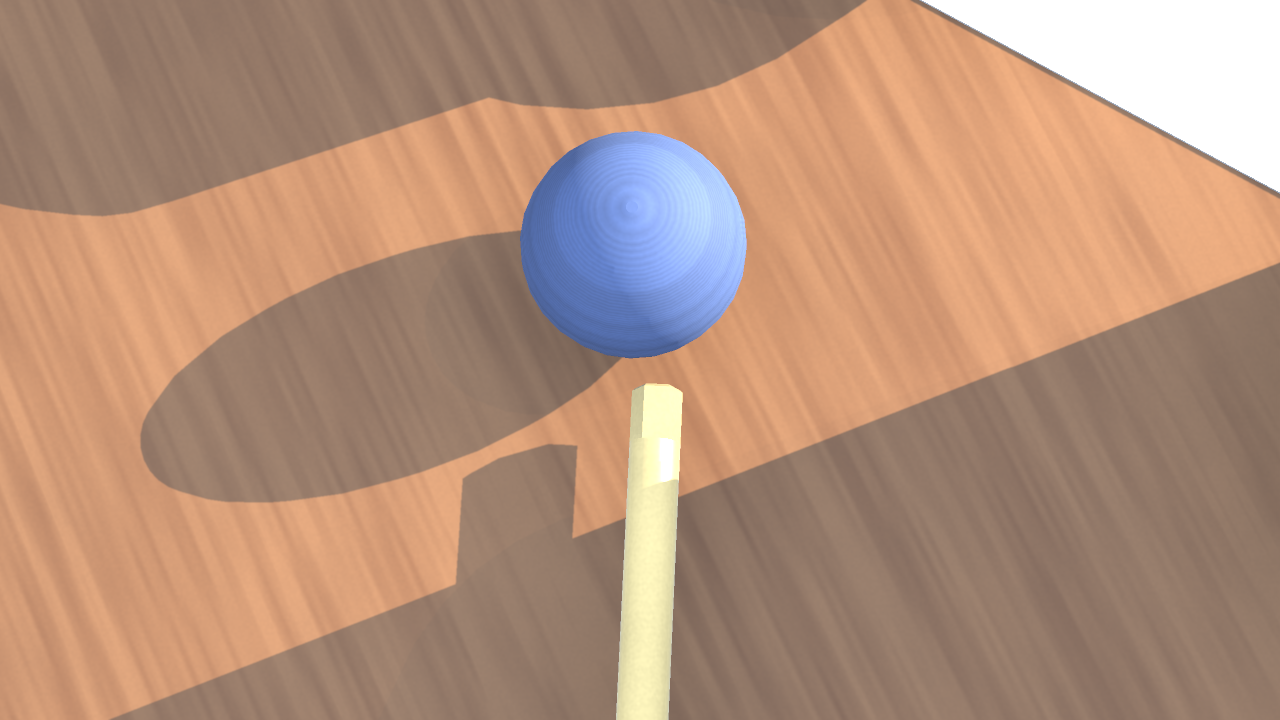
Depth estimate for the ball @ 633,244, please. (in inches) Leave out the unit. Answer: 18.3
Depth estimate for the spot at 643,180, please. (in inches) Leave out the unit. Answer: 18.4
Depth estimate for the spot at 739,685, please. (in inches) Leave out the unit. Answer: 19.0
Depth estimate for the spot at 889,712, please. (in inches) Leave out the unit. Answer: 18.9
Depth estimate for the spot at 1209,539, please. (in inches) Leave out the unit. Answer: 19.3
Depth estimate for the spot at 685,207, please. (in inches) Leave out the unit. Answer: 18.4
How much distance separates the camera from the spot at 654,600? (in inches) Leave out the unit. Answer: 18.5
What's the depth of the spot at 955,716 in this frame? (in inches) Leave out the unit. Answer: 18.9
